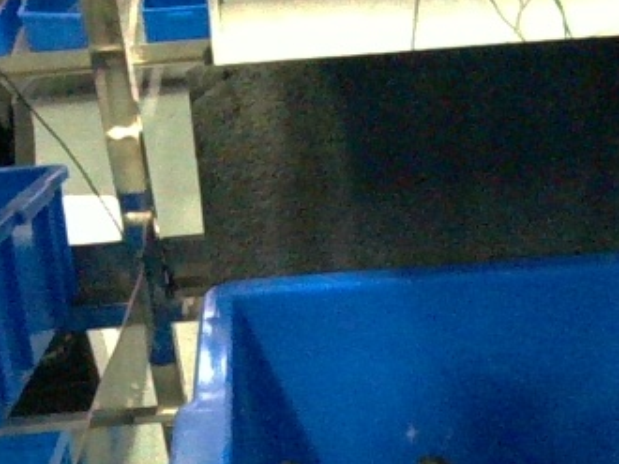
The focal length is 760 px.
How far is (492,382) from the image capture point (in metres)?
0.418

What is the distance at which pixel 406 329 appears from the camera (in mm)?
403

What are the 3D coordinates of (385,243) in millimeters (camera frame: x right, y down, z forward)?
(40, 7, 408)

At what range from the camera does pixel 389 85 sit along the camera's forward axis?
15.14 inches

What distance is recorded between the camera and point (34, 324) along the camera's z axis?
2.392ft

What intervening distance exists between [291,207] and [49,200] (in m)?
0.446

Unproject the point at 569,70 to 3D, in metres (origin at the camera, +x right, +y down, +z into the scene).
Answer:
(0.129, -0.079, 0.388)

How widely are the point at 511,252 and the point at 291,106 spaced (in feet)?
0.466

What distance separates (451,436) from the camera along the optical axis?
429 millimetres

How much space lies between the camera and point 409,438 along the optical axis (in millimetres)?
427

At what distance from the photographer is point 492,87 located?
38.8 centimetres

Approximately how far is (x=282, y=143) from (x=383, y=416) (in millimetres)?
161

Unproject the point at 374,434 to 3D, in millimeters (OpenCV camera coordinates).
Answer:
(37, 116, 424)

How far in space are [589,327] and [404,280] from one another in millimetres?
107

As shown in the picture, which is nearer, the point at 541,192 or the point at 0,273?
the point at 541,192

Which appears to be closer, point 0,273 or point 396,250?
point 396,250

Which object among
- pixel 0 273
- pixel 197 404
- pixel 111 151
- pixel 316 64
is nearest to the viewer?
pixel 197 404

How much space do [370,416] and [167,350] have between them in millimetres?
564

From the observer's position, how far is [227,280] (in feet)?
1.337

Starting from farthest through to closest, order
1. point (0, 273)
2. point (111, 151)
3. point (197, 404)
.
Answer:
point (111, 151) → point (0, 273) → point (197, 404)

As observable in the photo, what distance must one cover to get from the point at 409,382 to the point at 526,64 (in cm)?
17.5

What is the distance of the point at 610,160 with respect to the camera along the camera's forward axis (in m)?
0.402
